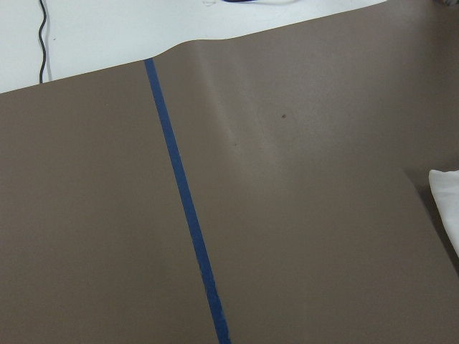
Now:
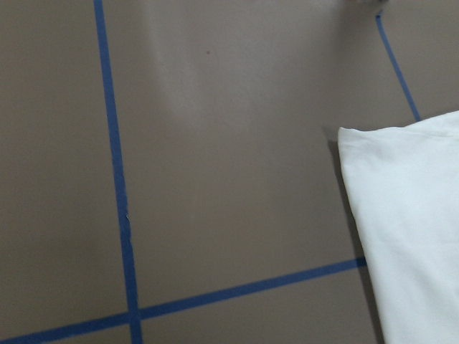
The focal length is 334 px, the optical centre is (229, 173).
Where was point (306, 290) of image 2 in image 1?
out of view
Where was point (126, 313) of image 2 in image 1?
out of view
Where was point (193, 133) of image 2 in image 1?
[286, 224]
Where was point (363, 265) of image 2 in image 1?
out of view
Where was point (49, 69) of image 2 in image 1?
[117, 177]
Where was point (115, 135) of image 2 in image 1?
[200, 244]
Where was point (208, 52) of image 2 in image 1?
[284, 116]
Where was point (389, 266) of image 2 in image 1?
out of view
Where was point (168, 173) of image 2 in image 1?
[267, 281]
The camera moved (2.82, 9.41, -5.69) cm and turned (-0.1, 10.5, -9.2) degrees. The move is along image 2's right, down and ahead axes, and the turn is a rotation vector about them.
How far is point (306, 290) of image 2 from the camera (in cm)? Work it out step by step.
In image 1: out of view, so can't triangulate
Depth by eye ≈ 33.6 cm
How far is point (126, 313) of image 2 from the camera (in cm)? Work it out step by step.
In image 1: out of view, so can't triangulate
Depth by eye ≈ 29.5 cm
